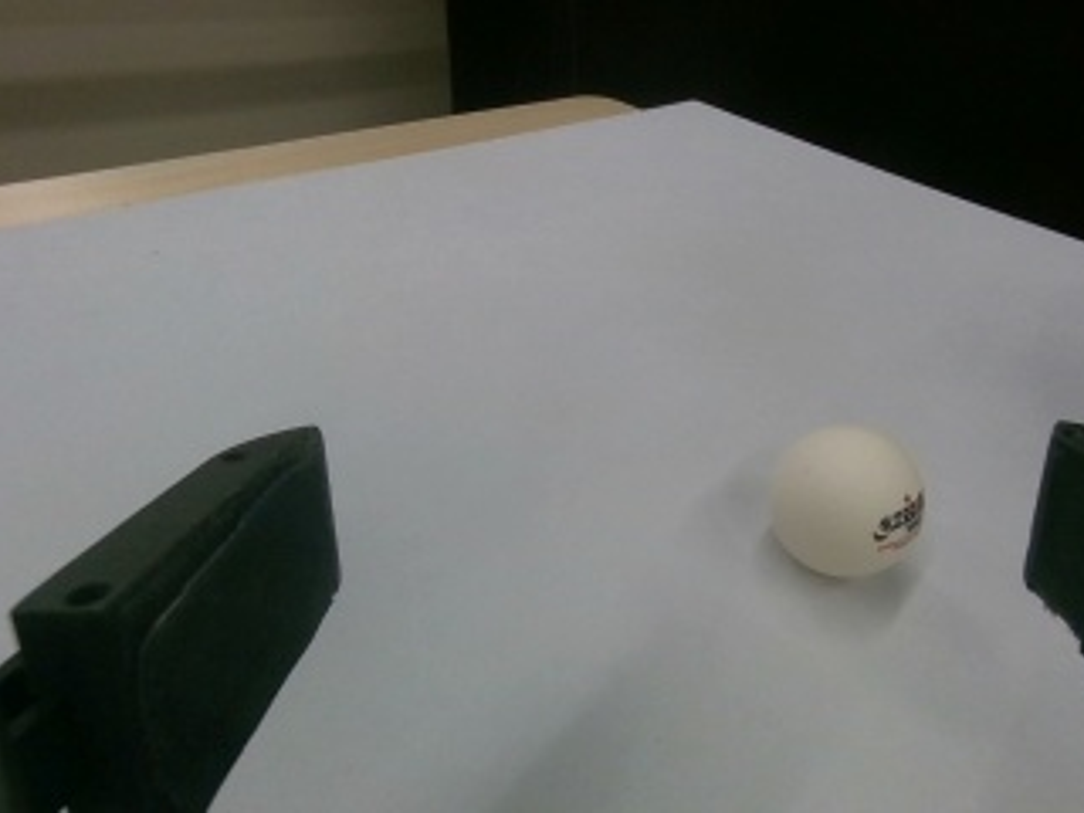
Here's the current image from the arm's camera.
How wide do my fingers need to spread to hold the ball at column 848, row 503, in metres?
0.037 metres.
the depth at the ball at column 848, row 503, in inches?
7.0 inches.
